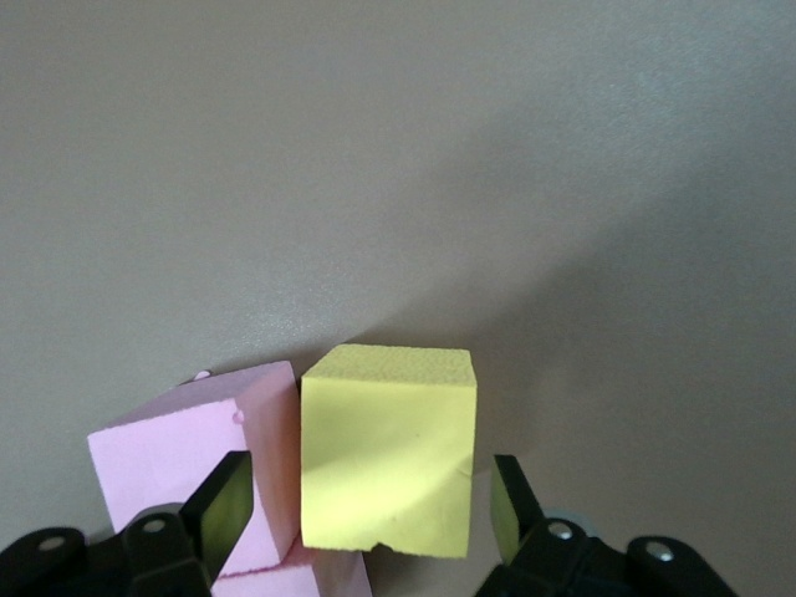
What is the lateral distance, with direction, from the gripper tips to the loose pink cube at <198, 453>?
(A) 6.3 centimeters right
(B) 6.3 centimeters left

(B)

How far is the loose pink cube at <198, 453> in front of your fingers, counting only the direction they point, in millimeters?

8 millimeters

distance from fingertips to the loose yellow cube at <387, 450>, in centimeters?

1.3 centimeters

